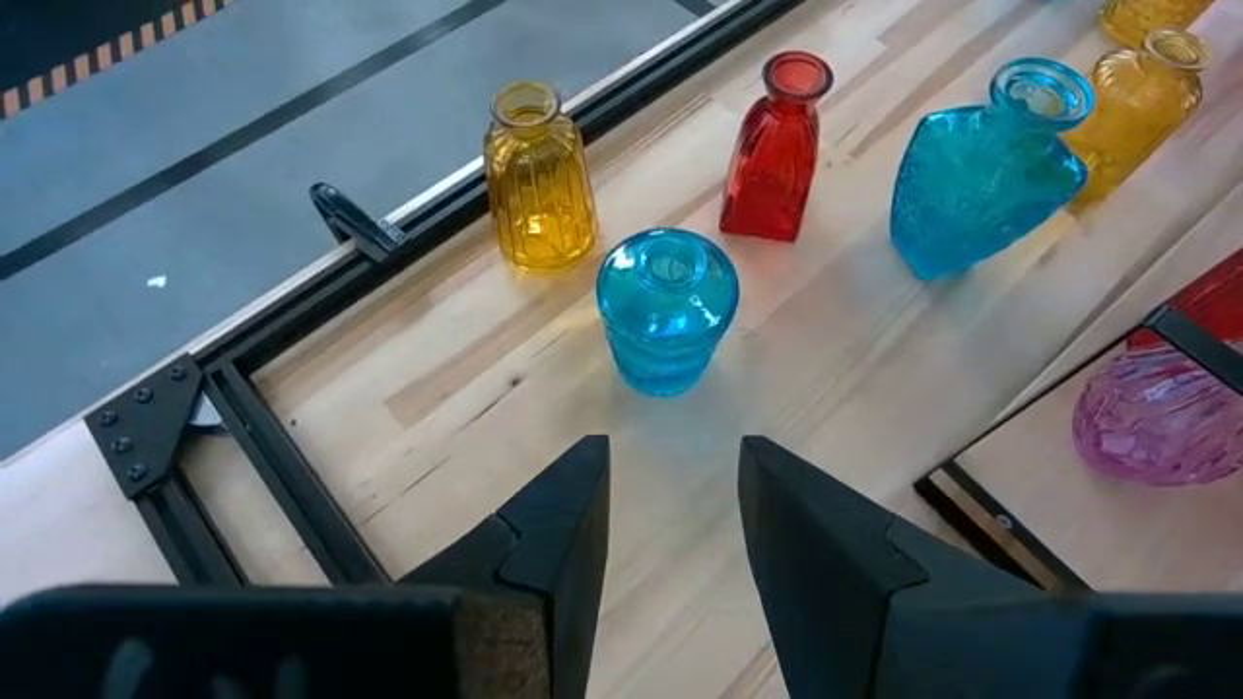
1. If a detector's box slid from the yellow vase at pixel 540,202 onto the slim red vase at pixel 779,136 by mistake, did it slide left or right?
right
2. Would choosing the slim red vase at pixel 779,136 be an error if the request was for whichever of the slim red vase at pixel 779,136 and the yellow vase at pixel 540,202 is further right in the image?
no
